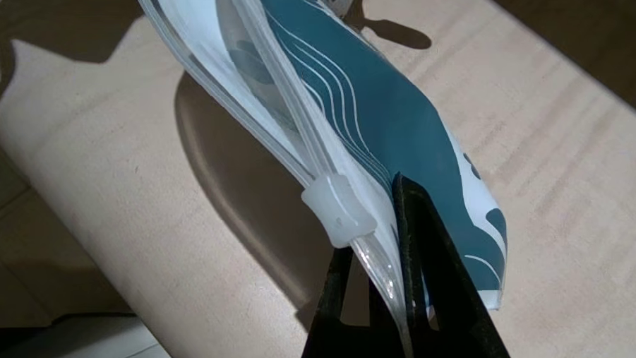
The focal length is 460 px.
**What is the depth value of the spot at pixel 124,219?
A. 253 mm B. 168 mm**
B

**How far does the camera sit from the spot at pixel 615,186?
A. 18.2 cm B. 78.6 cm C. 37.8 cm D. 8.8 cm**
A

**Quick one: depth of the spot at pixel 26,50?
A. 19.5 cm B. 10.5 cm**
A

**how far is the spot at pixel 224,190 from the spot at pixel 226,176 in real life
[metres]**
0.006 m

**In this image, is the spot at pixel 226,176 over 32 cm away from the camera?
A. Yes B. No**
B

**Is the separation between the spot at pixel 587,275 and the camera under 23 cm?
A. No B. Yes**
B

